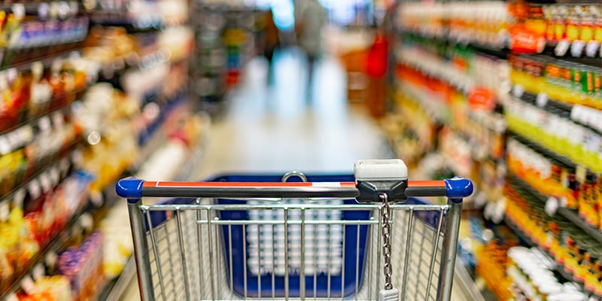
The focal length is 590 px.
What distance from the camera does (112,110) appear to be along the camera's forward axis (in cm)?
370

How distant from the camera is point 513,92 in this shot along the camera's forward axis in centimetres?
304

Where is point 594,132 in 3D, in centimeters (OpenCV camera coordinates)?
(110, -7, 221)

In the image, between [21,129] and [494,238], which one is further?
[494,238]

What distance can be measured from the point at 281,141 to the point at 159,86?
81.3 inches

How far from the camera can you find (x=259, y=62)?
55.6 feet

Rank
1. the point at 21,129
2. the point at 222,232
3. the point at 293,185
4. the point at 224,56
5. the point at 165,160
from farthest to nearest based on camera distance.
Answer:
1. the point at 224,56
2. the point at 165,160
3. the point at 21,129
4. the point at 222,232
5. the point at 293,185

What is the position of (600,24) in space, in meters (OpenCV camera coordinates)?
(1.09, -0.46, 2.16)

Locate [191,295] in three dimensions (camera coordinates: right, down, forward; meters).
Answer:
(-0.38, 0.50, 2.05)

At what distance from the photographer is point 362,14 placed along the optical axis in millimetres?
16953

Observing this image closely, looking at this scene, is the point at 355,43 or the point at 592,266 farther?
the point at 355,43

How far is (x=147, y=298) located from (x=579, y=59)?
209cm

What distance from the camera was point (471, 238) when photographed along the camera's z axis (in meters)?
3.37

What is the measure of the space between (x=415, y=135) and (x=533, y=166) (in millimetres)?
2790

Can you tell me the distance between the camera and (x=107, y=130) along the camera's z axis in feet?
12.2

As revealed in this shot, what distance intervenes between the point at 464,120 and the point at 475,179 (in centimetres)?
44

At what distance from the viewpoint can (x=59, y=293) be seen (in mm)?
2451

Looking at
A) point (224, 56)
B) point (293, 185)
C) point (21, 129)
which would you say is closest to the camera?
point (293, 185)

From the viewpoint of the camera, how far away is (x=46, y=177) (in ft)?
9.22

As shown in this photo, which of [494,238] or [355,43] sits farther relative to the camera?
[355,43]

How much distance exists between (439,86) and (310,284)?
9.63 ft

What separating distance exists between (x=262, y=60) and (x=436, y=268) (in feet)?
48.3

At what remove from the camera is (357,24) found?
13633mm
